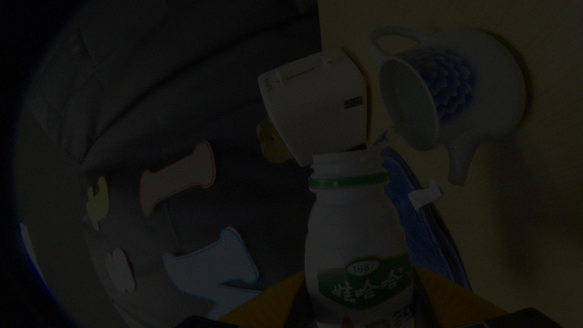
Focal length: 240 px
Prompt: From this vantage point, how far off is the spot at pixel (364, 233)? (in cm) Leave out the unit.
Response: 8.9

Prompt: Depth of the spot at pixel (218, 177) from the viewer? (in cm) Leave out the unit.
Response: 56.8

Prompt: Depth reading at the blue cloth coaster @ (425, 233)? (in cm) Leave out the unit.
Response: 27.2

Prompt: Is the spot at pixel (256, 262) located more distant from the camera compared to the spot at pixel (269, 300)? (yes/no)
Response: yes

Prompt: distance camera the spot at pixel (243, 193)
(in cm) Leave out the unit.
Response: 53.9

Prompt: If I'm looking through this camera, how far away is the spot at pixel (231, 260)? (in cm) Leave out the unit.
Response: 48.7

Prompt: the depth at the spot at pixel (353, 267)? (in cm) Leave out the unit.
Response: 8.5

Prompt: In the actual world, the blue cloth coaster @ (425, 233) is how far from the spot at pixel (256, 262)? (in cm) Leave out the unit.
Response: 36.9

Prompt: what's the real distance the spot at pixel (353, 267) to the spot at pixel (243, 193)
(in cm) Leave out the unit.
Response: 47.5

